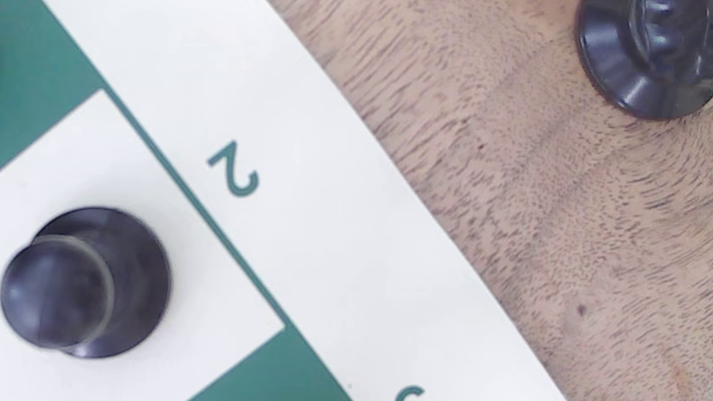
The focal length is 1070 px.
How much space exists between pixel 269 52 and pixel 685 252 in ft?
0.20

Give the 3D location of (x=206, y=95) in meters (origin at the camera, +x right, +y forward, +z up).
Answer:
(-0.018, 0.131, 0.013)

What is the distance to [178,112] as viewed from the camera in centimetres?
13.1

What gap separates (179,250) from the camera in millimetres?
130

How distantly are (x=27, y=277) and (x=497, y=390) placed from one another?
2.46 inches

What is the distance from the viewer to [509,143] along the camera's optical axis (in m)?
0.14

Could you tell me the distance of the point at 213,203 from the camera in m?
0.13

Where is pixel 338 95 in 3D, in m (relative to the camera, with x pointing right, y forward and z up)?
(-0.002, 0.132, 0.013)

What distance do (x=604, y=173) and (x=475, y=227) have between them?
19 mm

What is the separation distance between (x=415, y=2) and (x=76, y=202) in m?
0.05

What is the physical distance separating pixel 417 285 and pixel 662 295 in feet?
0.11

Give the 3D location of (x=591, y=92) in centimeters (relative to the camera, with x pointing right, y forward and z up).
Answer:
(3.2, 13.6, 1.5)

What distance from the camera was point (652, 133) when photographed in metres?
0.14

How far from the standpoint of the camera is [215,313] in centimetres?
13.1

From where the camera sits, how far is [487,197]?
13.5cm

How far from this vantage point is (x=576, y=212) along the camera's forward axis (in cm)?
13.6

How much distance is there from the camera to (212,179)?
0.13 metres
